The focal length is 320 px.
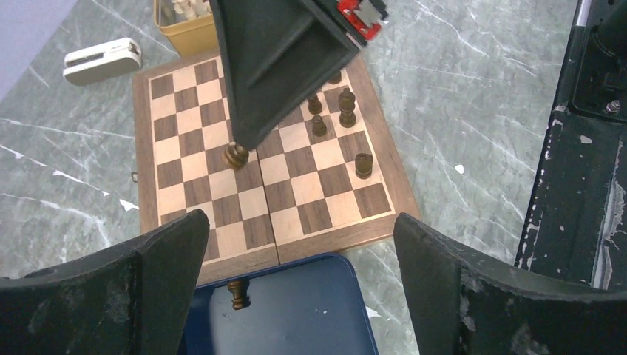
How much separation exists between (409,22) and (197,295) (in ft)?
1.361

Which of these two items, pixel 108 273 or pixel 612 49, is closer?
pixel 108 273

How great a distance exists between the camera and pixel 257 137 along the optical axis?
0.549 ft

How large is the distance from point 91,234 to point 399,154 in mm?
374

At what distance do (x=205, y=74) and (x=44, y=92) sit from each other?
26.7cm

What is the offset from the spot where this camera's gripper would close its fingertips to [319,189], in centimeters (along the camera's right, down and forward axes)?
(1.3, -0.7, 17.9)

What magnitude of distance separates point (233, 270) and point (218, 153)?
0.427 feet

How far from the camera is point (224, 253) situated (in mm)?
321

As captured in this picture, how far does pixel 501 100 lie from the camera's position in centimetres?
35.8

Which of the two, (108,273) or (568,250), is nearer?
(108,273)

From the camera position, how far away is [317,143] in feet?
1.134

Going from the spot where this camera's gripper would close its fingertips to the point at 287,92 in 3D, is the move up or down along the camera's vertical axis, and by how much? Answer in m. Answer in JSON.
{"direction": "up", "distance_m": 0.059}

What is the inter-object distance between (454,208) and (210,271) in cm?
25.6

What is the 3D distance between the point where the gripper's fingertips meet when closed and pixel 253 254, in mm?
184

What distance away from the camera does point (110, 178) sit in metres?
0.399

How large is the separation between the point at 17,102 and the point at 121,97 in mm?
171

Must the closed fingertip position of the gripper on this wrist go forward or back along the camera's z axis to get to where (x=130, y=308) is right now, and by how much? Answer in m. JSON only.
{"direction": "back", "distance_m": 0.063}

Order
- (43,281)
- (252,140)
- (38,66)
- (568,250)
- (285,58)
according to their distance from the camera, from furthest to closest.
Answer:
(38,66) → (568,250) → (252,140) → (285,58) → (43,281)

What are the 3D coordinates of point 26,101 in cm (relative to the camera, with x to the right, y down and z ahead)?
(-41.8, -11.4, 46.2)

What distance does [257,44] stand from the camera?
0.141 m

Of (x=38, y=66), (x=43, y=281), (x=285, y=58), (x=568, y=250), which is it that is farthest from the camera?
(x=38, y=66)

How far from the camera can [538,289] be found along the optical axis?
2.45 inches

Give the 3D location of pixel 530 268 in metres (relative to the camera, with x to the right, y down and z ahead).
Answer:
(0.207, 0.084, 0.300)

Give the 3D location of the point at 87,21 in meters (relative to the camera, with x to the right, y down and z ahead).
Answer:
(-0.356, -0.251, 0.499)

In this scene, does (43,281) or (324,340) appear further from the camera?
(324,340)

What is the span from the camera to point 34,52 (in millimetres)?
487

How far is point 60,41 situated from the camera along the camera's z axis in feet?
1.615
